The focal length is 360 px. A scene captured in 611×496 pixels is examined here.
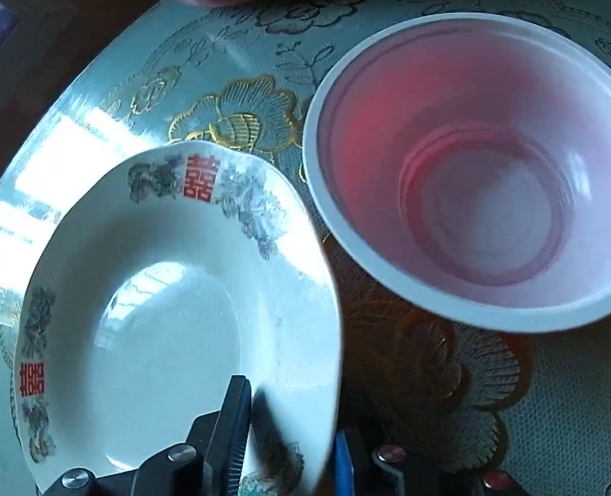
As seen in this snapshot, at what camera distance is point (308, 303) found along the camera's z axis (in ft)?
0.351

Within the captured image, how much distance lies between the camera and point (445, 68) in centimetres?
12.2

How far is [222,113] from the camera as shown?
217 millimetres

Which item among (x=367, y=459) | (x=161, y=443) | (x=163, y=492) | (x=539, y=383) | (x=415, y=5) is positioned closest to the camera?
(x=163, y=492)

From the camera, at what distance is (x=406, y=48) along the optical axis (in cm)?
11.9

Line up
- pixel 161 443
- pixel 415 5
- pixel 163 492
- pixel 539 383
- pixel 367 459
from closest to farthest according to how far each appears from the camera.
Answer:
pixel 163 492 → pixel 367 459 → pixel 539 383 → pixel 161 443 → pixel 415 5

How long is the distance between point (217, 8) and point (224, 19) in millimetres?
37

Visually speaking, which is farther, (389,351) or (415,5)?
(415,5)

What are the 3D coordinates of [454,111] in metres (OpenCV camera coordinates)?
(0.063, -0.059, 0.133)

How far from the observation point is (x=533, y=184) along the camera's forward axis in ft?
0.408

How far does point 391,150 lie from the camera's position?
5.21 inches

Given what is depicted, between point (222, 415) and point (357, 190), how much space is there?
0.081 meters

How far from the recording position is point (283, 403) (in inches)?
4.11

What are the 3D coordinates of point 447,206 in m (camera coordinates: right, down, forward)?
(0.057, -0.018, 0.135)

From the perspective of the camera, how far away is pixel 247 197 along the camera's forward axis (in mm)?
135

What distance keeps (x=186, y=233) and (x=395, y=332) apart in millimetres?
104

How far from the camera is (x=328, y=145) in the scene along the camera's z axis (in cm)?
11.1

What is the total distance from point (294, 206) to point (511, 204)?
87 mm

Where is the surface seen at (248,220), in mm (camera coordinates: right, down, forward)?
(-22, -11, 136)

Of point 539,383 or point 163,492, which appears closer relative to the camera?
point 163,492

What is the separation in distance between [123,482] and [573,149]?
18.0cm

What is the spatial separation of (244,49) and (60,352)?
0.809 feet

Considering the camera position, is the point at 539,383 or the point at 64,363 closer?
the point at 539,383
